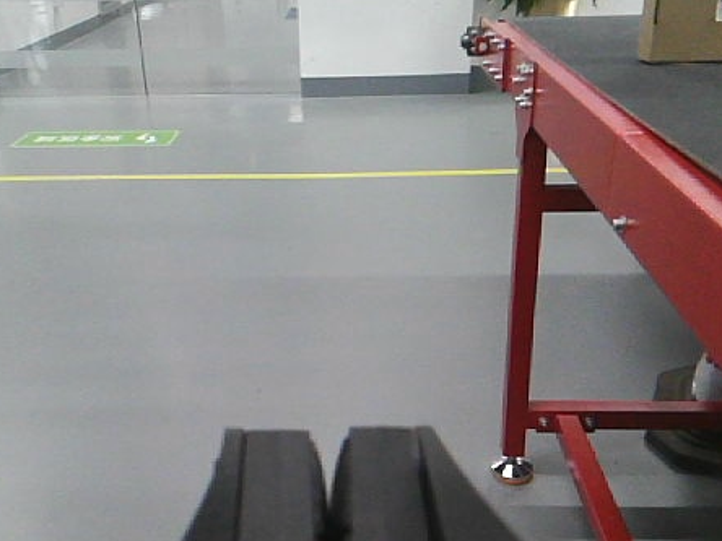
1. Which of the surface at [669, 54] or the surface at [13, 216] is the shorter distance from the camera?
The surface at [669, 54]
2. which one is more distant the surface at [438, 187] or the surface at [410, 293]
The surface at [438, 187]
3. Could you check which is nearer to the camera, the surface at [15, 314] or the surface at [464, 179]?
The surface at [15, 314]
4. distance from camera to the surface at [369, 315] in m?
About 2.08m
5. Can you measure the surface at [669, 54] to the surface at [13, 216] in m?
About 2.24m
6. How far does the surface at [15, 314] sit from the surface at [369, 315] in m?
About 0.93m
